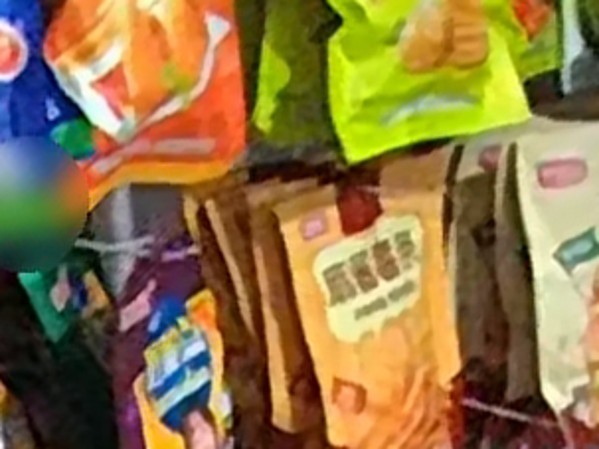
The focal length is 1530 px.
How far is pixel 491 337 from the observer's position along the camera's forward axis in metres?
1.16

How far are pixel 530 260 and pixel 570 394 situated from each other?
0.338 ft

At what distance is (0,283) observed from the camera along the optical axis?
0.88 meters

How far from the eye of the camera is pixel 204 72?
863 millimetres

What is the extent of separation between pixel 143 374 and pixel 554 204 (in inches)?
16.29

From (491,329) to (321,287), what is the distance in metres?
0.23

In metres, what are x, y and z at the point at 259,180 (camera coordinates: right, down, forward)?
(-0.026, -0.029, 1.009)

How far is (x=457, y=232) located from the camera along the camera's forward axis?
1165mm

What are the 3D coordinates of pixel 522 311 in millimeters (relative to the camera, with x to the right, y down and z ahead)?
(167, 65, 1142)

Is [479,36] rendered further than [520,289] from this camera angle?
No

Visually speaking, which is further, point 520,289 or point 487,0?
point 520,289

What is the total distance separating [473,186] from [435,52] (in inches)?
8.70

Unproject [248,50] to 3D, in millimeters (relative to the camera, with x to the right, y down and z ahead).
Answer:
(-32, -109, 952)

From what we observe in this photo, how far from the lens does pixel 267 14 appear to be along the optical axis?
3.077ft

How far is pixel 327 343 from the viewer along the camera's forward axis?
0.98 meters

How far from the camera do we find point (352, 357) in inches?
38.71

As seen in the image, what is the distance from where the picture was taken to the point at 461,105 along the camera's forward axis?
0.93 meters

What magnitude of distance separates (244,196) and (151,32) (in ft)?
0.64

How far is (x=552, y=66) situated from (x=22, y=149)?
1.688ft

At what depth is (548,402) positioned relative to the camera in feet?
3.64
